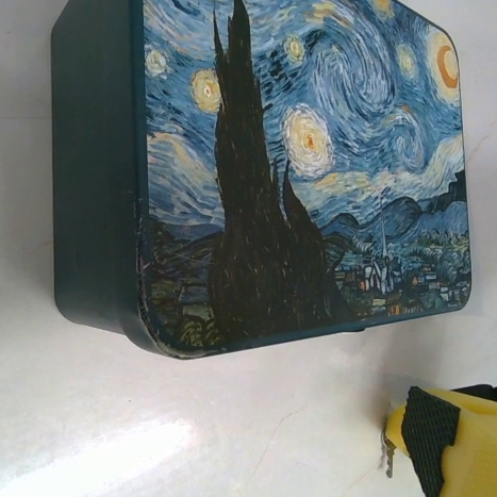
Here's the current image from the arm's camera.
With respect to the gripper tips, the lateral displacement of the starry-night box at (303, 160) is 3.4 centimeters right.
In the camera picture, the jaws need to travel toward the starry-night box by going up.
